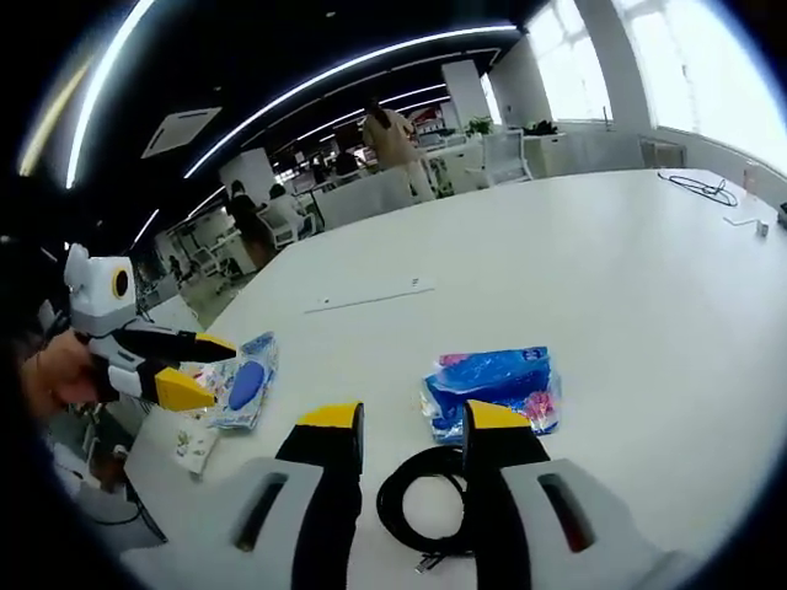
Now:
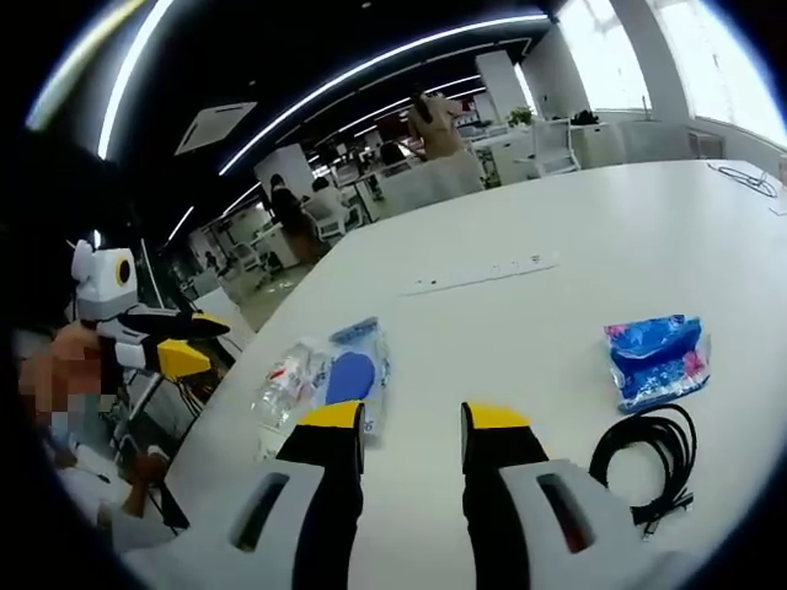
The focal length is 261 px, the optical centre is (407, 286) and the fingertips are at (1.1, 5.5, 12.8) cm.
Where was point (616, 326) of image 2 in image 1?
[454, 356]
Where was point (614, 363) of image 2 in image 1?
[430, 394]
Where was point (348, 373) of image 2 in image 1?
[246, 378]
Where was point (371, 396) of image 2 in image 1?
[256, 398]
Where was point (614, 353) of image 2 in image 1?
[429, 384]
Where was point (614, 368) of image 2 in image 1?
[428, 399]
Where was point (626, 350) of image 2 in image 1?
[446, 383]
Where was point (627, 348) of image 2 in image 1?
[453, 381]
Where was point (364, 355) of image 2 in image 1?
[259, 364]
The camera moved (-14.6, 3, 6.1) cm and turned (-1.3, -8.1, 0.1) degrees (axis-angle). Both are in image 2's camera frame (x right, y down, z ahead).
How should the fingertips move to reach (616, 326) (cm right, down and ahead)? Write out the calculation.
Match in image 1: (454, 356)
Lens distortion: too large to triangulate
Depth ≈ 22.8 cm
Right of the camera ≈ 24.3 cm
Down from the camera ≈ 4.6 cm
Offset = (right, down, depth) - fingertips = (24.3, 4.6, 22.8) - (1.1, 5.5, 12.8) = (23.2, -0.9, 10.0) cm
Would the fingertips close on that exact spot? no
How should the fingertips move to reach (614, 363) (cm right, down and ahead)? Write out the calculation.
Match in image 1: (430, 394)
Lens distortion: too large to triangulate
Depth ≈ 19.1 cm
Right of the camera ≈ 20.7 cm
Down from the camera ≈ 7.7 cm
Offset = (right, down, depth) - fingertips = (20.7, 7.7, 19.1) - (1.1, 5.5, 12.8) = (19.6, 2.2, 6.3) cm
Would the fingertips close on that exact spot? no
